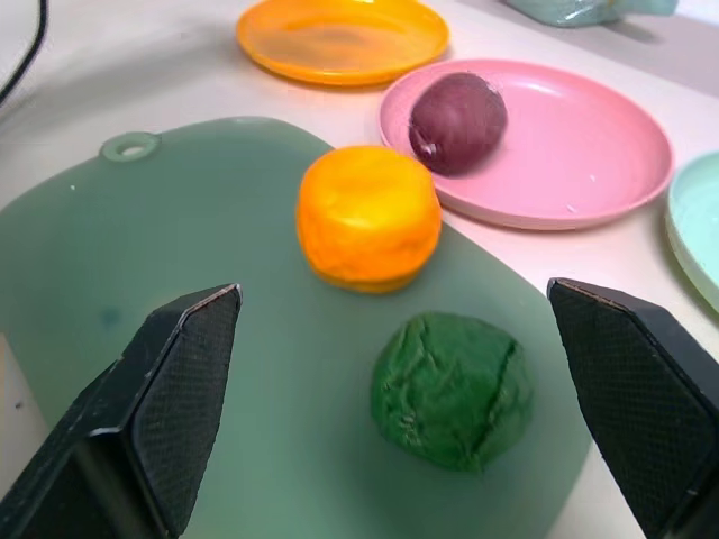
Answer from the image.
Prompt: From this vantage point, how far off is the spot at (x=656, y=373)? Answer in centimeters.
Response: Approximately 6.6 cm.

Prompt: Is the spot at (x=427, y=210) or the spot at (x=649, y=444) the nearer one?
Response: Closer: the spot at (x=649, y=444)

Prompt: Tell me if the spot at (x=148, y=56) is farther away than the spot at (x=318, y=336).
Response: yes

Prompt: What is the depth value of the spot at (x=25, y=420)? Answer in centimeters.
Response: I'd estimate 18.2 cm.

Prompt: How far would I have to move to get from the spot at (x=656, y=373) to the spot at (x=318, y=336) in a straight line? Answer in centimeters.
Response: They're about 15.3 cm apart.

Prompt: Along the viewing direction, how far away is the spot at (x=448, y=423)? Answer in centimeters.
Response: Estimated at 15.1 cm.

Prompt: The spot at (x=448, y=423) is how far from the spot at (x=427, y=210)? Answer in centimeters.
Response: Around 9.6 cm, point to point.

